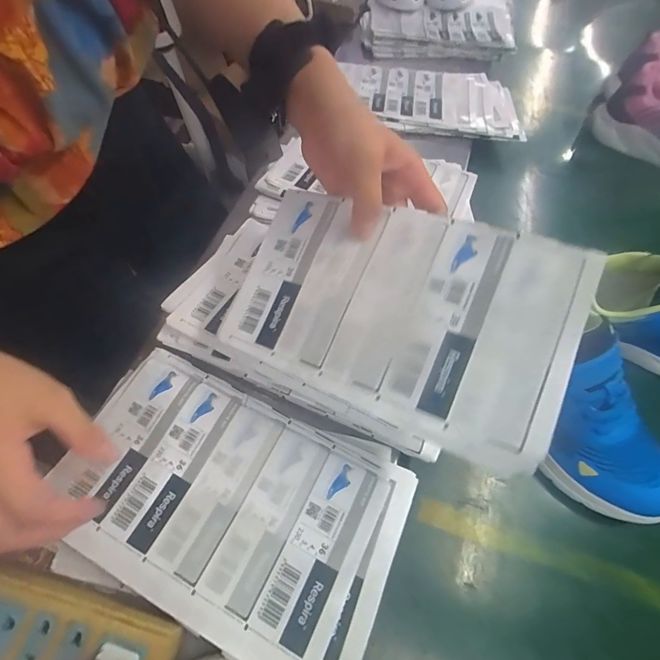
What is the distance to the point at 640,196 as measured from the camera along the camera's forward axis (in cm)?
62.6

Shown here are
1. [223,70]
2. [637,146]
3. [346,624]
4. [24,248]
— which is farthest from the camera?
[637,146]

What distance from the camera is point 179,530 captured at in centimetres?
28.1

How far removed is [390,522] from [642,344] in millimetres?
327

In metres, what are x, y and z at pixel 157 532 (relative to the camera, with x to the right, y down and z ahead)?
(-0.129, 0.152, 0.280)

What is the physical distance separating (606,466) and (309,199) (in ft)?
1.11

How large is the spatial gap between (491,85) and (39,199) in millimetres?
652

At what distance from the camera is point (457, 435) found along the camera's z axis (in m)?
0.22

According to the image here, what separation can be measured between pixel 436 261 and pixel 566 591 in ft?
1.01

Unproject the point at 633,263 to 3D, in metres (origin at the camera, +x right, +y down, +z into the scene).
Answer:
(0.313, -0.068, 0.387)

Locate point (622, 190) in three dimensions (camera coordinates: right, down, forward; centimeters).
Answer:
(51.6, -24.6, 66.0)

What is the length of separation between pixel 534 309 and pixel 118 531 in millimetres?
331

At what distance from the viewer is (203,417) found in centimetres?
31.9

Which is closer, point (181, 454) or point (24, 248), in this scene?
point (181, 454)

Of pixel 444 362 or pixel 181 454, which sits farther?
pixel 181 454

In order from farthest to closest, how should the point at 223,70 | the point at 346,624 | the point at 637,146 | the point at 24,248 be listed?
1. the point at 637,146
2. the point at 24,248
3. the point at 223,70
4. the point at 346,624

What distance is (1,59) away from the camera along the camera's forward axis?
0.709ft

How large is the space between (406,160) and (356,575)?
0.30 m

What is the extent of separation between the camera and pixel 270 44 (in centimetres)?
26.5

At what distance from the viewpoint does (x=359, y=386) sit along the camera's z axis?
0.796 feet

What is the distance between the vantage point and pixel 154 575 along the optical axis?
0.27m

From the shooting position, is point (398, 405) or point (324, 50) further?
point (324, 50)

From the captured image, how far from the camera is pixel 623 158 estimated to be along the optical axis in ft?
1.99
